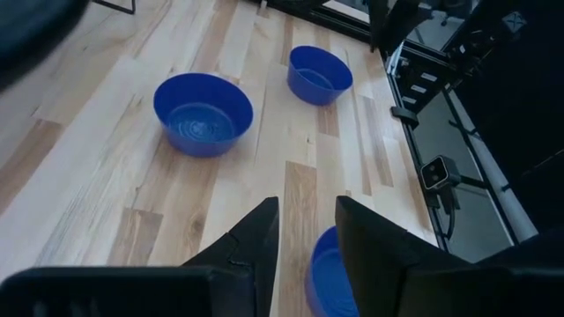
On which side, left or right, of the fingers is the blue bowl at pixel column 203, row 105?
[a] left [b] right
a
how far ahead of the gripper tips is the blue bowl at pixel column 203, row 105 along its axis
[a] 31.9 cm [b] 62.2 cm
a
